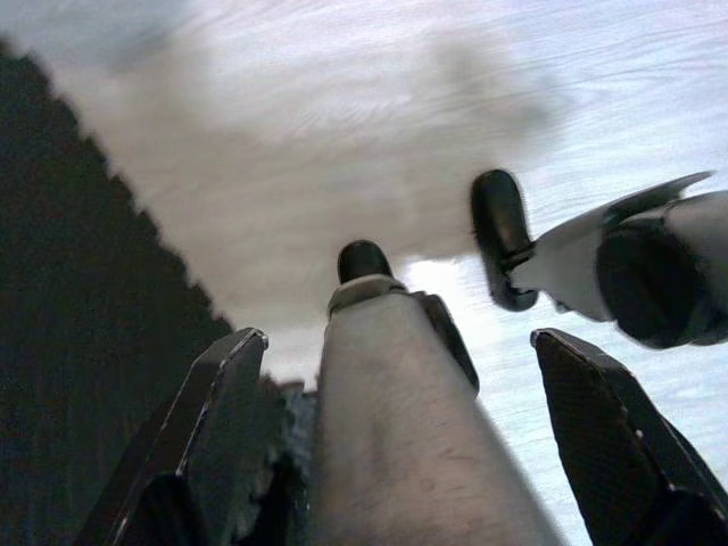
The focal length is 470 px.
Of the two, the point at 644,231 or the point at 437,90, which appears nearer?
the point at 644,231

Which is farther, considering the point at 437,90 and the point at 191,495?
the point at 437,90

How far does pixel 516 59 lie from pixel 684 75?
221 mm

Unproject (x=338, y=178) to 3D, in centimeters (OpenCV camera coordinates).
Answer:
(-3.9, -12.1, 59.6)

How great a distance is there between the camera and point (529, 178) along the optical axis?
1.992 feet

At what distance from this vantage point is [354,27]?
0.564 metres

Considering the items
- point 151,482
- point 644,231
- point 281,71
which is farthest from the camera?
point 281,71

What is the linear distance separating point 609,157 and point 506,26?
215 millimetres

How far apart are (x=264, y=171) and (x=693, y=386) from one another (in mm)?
670

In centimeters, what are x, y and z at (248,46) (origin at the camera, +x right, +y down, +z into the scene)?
(-14.6, -27.6, 56.3)

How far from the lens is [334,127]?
0.584 metres

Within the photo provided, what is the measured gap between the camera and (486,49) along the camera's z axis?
0.569 meters

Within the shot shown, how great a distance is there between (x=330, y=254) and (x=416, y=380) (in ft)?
1.484

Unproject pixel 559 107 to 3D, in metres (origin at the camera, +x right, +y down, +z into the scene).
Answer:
(0.243, -0.209, 0.588)

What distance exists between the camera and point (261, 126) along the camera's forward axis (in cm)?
57.9

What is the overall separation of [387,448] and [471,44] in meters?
0.555

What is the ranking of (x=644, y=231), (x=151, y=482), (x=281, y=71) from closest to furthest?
(x=151, y=482) → (x=644, y=231) → (x=281, y=71)

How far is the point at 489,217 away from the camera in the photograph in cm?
58.3

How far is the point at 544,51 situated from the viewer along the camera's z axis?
57.8cm

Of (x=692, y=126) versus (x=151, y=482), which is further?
(x=692, y=126)

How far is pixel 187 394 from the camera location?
0.080 m

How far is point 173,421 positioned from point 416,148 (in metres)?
0.558

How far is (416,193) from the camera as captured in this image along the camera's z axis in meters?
0.605
